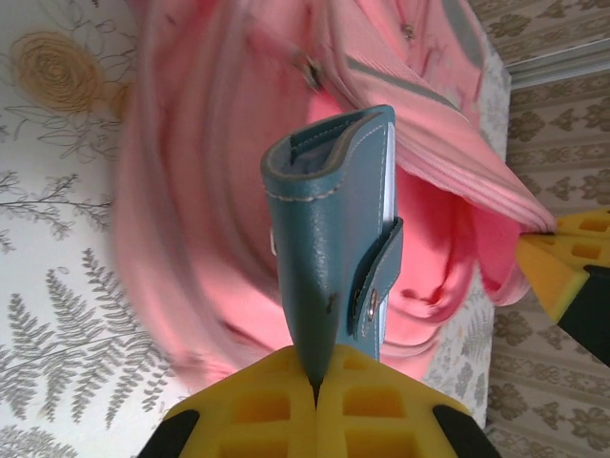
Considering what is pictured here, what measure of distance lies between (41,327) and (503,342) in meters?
0.779

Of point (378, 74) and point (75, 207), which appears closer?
point (378, 74)

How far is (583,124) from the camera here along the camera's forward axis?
716 millimetres

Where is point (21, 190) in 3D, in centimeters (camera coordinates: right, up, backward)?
(-14.0, 1.9, -17.9)

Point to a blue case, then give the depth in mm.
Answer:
[334, 247], 70 mm

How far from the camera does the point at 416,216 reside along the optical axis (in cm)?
21.0

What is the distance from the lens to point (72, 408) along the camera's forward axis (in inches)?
7.71

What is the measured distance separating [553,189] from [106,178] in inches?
31.42

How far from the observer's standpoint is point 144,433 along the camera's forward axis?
0.224m

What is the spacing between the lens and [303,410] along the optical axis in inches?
2.49

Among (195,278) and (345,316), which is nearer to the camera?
(345,316)

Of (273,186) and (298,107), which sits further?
(298,107)

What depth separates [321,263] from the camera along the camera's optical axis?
0.069 metres

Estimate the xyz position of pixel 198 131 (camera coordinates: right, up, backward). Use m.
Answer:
(-0.049, 0.044, -0.167)

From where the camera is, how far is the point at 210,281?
0.176 metres

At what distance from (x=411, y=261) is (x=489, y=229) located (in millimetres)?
45

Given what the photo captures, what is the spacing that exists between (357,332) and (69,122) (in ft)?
0.613

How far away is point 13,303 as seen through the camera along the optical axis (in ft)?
0.582
